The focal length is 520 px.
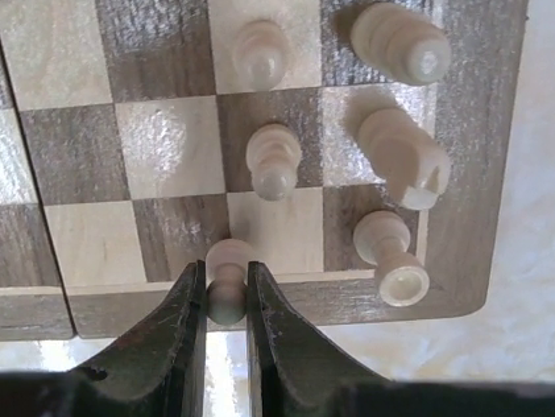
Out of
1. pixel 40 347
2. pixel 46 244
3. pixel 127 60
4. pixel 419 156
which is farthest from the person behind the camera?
pixel 40 347

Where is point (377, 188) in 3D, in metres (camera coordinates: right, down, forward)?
(0.031, -0.006, 0.161)

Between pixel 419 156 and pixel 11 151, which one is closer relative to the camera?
pixel 419 156

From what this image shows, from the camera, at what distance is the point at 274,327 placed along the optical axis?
0.095 m

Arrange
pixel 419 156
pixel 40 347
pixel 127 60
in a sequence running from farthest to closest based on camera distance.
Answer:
pixel 40 347 > pixel 127 60 > pixel 419 156

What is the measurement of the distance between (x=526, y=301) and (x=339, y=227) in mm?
97

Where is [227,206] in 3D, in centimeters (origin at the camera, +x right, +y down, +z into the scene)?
(-1.6, -0.1, 16.2)

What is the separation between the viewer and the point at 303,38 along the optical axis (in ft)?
0.462

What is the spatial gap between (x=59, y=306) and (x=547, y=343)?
0.195 metres

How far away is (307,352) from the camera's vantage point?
0.278 feet

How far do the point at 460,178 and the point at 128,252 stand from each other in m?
0.108

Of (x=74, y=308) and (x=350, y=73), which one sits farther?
(x=74, y=308)

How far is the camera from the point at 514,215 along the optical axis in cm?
19.5

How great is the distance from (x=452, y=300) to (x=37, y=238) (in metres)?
0.141

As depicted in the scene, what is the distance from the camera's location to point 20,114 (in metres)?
0.146

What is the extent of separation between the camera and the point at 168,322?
0.315 ft

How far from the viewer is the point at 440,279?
177mm

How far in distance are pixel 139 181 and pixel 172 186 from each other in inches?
0.40

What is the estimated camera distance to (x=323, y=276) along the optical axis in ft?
0.572

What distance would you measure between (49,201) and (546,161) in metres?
0.169

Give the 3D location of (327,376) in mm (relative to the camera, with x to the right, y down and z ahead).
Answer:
(7, 24, 73)

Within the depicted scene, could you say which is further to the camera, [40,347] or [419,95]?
[40,347]

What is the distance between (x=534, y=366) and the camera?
227 mm
